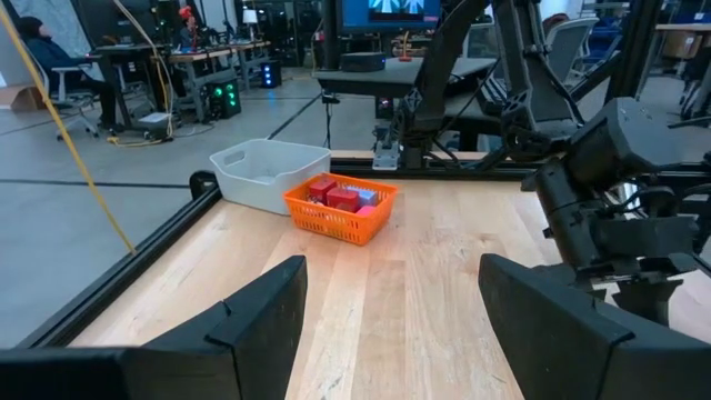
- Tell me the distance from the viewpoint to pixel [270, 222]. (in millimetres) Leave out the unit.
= 593
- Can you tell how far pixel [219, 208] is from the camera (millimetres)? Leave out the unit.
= 646
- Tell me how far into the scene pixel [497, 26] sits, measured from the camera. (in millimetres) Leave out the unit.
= 428
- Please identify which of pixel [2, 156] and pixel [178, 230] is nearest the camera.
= pixel [178, 230]
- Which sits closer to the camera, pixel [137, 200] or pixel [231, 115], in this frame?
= pixel [137, 200]
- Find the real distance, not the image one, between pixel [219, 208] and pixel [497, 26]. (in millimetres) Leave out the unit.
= 519
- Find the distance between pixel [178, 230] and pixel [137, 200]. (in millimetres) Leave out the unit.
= 2444
